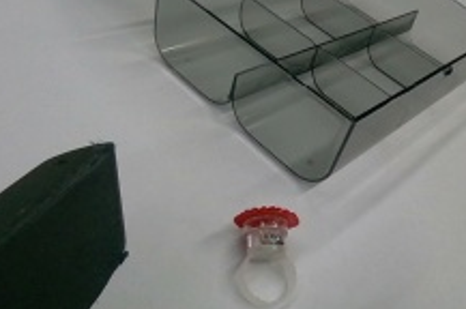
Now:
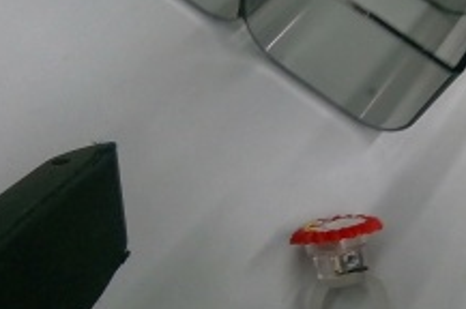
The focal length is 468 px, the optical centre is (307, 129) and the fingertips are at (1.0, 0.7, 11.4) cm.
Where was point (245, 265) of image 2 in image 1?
[198, 240]
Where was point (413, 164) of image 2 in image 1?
[332, 210]
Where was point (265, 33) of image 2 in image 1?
[244, 110]
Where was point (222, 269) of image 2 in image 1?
[179, 240]
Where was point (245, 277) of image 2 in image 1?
[195, 248]
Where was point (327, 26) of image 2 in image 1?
[289, 111]
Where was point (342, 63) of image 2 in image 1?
[292, 137]
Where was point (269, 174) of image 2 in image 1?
[227, 193]
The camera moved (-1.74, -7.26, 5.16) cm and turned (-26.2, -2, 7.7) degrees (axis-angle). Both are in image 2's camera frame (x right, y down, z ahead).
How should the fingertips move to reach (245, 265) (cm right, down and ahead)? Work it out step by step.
Match in image 1: (198, 240)
Lens distortion: small
Corrected for the turn = (198, 240) rotated by (26.2, 2, -7.7) degrees = (217, 35)
Parallax in y = 35 - 265 = -230 px
Pixels from centre = 35 - 129 = -94 px
Depth = (focal length × move down - pixels from centre × move ahead) / parallax = (468 × (-7.26) - (-94) × 5.16) / (-230) = (-3397.68 - (-485.04)) / (-230) = -2912.64 / (-230) = 12.7 cm
Right of the camera = (x - centre x) × depth / focal length = (245 - 307) × 12.7 / 468 = -1.7 cm
Down from the camera = (y - centre y) × depth / focal length = (265 - 129) × 12.7 / 468 = 3.7 cm
From the fingertips = (right, down, depth) - fingertips = (-1.7, 3.7, 12.7) - (1.0, 0.7, 11.4) = (-2.7, 3.0, 1.3) cm
Between the fingers? no
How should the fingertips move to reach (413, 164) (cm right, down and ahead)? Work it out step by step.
Match in image 1: (332, 210)
Lens distortion: small
Corrected for the turn = (332, 210) rotated by (26.2, 2, -7.7) degrees = (346, -13)
Parallax in y = -13 - 164 = -177 px
Pixels from centre = -13 - 129 = -142 px
Depth = (focal length × move down - pixels from centre × move ahead) / parallax = (468 × (-7.26) - (-142) × 5.16) / (-177) = (-3397.68 - (-732.72)) / (-177) = -2664.96 / (-177) = 15.1 cm
Right of the camera = (x - centre x) × depth / focal length = (413 - 307) × 15.1 / 468 = 3.4 cm
Down from the camera = (y - centre y) × depth / focal length = (164 - 129) × 15.1 / 468 = 1.1 cm
From the fingertips = (right, down, depth) - fingertips = (3.4, 1.1, 15.1) - (1.0, 0.7, 11.4) = (2.4, 0.4, 3.7) cm
Between the fingers? no
